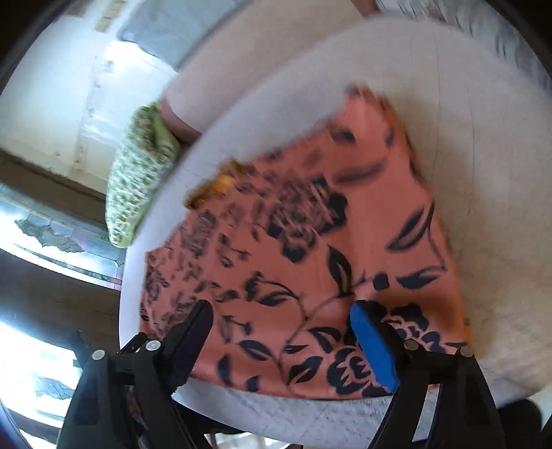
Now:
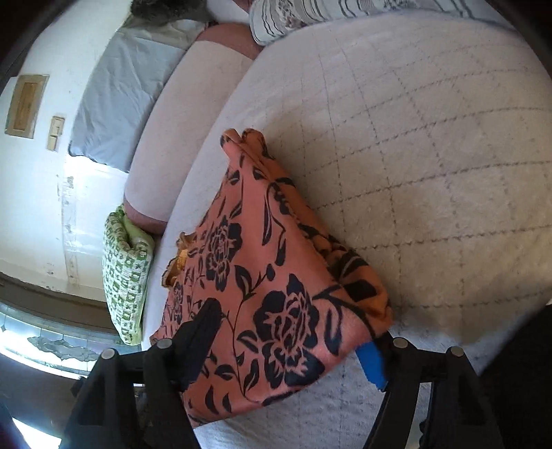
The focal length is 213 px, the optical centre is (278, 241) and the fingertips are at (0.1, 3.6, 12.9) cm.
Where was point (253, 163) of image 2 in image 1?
[408, 152]
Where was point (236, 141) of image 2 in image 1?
[375, 104]
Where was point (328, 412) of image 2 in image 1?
[356, 415]
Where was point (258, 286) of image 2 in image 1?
[358, 287]
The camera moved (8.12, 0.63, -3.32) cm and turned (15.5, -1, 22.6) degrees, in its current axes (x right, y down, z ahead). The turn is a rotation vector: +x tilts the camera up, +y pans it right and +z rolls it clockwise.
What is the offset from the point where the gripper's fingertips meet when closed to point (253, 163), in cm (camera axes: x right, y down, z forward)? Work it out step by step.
Match in image 1: (408, 152)
Lens distortion: too large to triangulate
Depth ≈ 16.4 cm
Right of the camera ≈ -2.0 cm
Down from the camera ≈ -6.4 cm
Offset = (right, down, depth) − fingertips = (-2.0, -6.4, 16.4) − (0.1, 3.6, 12.9) = (-2.1, -10.0, 3.5) cm
Would closing now pinch that exact spot? no
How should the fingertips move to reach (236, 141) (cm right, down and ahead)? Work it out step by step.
Match in image 1: (375, 104)
Lens distortion: too large to triangulate
Depth ≈ 18.9 cm
Right of the camera ≈ -4.0 cm
Down from the camera ≈ -9.9 cm
Offset = (right, down, depth) − fingertips = (-4.0, -9.9, 18.9) − (0.1, 3.6, 12.9) = (-4.1, -13.5, 6.0) cm
Would closing now pinch that exact spot? no
